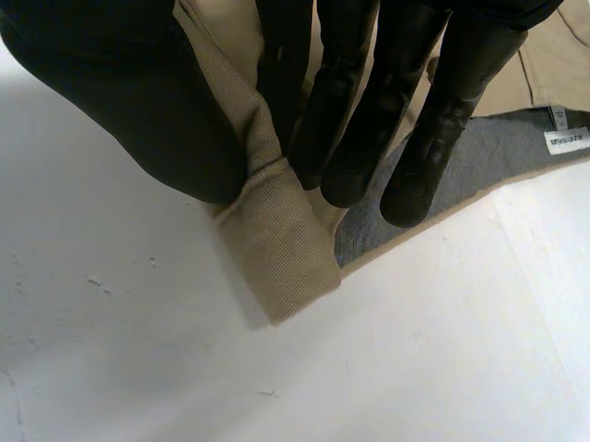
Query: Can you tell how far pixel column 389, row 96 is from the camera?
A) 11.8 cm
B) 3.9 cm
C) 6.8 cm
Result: A
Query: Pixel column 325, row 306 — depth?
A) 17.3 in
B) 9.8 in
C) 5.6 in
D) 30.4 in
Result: C
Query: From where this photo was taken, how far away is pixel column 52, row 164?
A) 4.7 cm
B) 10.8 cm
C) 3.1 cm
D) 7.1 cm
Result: B
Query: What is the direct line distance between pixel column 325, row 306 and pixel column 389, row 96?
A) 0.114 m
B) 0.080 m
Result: B
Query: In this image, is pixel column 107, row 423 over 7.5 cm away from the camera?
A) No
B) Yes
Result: B
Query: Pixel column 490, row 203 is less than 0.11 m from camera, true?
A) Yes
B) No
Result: B
